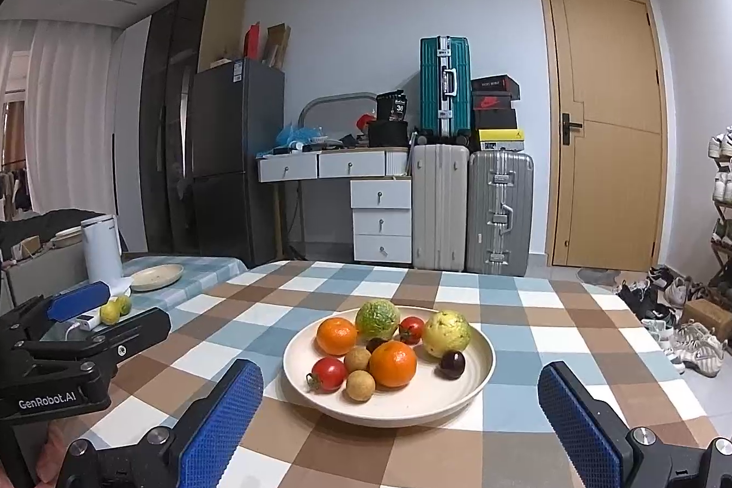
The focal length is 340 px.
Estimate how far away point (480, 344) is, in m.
0.329
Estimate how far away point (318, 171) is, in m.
1.855
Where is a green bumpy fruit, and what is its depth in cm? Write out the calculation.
Pixel: (378, 319)
Edge pixels: (355, 319), (399, 319)
Size in pixels = 399 - 355 = 44 px
Real size: about 4.7 cm
Depth = focal length * real size / size in pixels = 340 * 4.7 / 44 = 36.3 cm
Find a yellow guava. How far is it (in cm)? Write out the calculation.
Pixel: (446, 333)
Edge pixels: (422, 334), (471, 334)
Size in pixels = 471 - 422 = 49 px
Real size: about 4.9 cm
Depth = focal length * real size / size in pixels = 340 * 4.9 / 49 = 34.0 cm
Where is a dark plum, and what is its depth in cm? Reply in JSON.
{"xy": [452, 364], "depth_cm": 29.8}
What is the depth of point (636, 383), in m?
0.268
